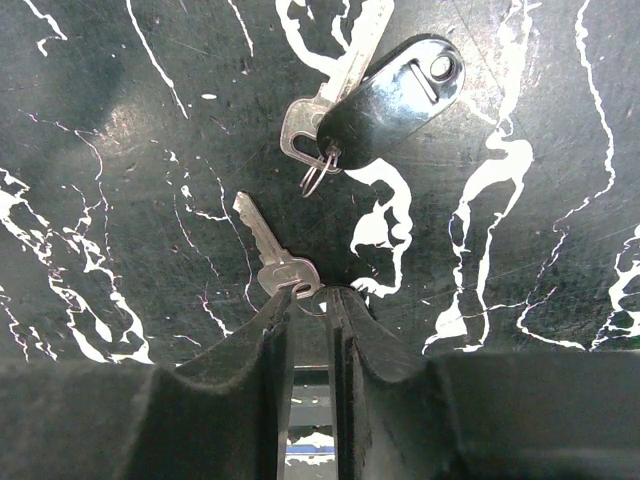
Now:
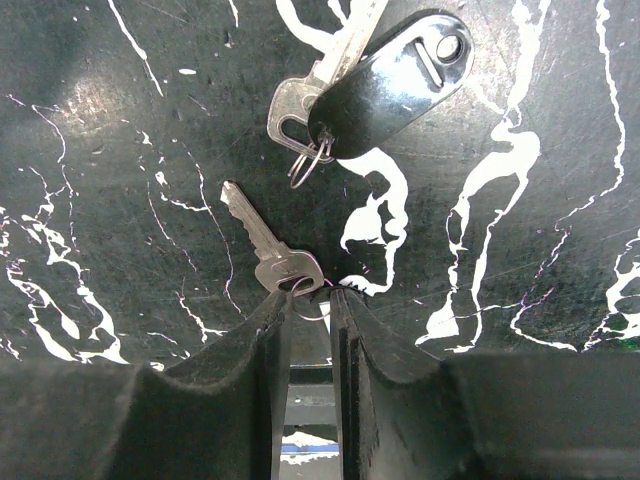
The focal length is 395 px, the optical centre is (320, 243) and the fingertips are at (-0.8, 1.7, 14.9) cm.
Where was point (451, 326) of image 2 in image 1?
[459, 326]
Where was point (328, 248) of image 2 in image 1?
[339, 252]
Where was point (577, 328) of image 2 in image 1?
[583, 326]
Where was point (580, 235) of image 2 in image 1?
[578, 235]
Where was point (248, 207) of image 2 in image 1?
[257, 215]
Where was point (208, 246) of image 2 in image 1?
[228, 253]
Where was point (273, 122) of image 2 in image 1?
[285, 138]
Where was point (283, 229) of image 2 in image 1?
[297, 235]
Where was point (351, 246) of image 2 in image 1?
[360, 250]
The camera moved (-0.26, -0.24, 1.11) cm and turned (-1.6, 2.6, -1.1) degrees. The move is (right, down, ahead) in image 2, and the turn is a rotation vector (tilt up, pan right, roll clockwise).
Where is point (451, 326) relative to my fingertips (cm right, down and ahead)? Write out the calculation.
In image 1: (459, 326)
Lens distortion: small
With the camera's turn undone = (459, 326) rotated by (1.6, -2.6, 1.1) degrees = (437, 316)
Parallax in x = 437 − 451 = -14 px
Pixels from centre = 437 − 320 = 117 px
Depth = (focal length × move right − pixels from centre × move ahead) / parallax = (395 × (-0.26) − 117 × 1.11) / (-14) = (-102.7 − 129.87) / (-14) = -232.57 / (-14) = 16.6 cm
Right of the camera = (x − centre x) × depth / focal length = (451 − 320) × 16.6 / 395 = 5.5 cm
Down from the camera = (y − centre y) × depth / focal length = (326 − 243) × 16.6 / 395 = 3.5 cm
From the fingertips = (right, down, depth) − fingertips = (5.5, 3.5, 16.6) − (-0.8, 1.7, 14.9) = (6.3, 1.8, 1.7) cm
Between the fingers? no
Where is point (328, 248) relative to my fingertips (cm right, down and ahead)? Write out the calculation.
In image 1: (339, 252)
Lens distortion: small
With the camera's turn undone = (339, 252) rotated by (1.6, -2.6, 1.1) degrees = (321, 241)
Parallax in x = 321 − 328 = -7 px, too small to triangulate
Depth ≈ 14.3 cm
Right of the camera = (x − centre x) × depth / focal length = (328 − 320) × 14.3 / 395 = 0.3 cm
Down from the camera = (y − centre y) × depth / focal length = (248 − 243) × 14.3 / 395 = 0.2 cm
From the fingertips = (right, down, depth) − fingertips = (0.3, 0.2, 14.3) − (-0.8, 1.7, 14.9) = (1.1, -1.5, -0.6) cm
Between the fingers? maybe
